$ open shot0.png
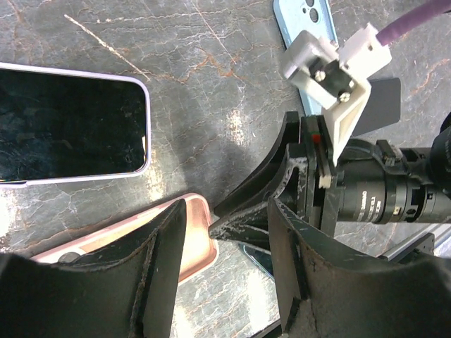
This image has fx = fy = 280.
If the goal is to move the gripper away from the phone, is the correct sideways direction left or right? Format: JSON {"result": "right"}
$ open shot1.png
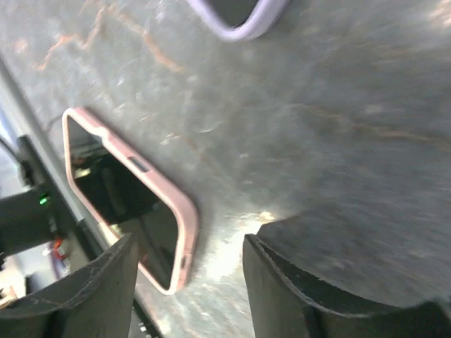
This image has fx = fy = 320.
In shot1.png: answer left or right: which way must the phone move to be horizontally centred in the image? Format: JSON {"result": "right"}
